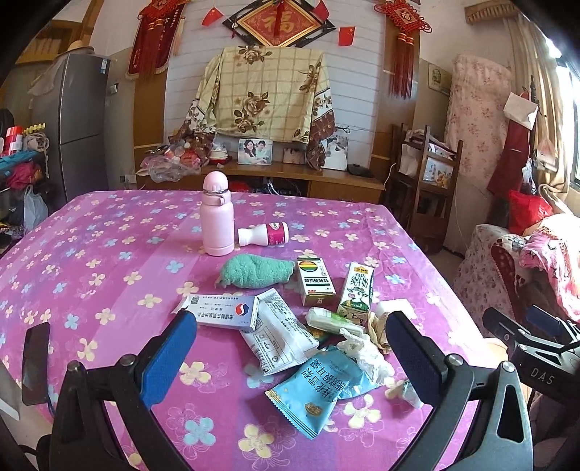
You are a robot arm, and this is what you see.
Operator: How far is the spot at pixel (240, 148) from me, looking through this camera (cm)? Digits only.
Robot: 149.4
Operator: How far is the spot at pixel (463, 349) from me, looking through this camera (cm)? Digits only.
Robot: 26.6
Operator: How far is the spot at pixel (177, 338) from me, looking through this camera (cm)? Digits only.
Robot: 8.8
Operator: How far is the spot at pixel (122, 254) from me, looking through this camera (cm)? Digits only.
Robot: 40.8
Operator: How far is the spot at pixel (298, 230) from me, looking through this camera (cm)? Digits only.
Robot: 58.5
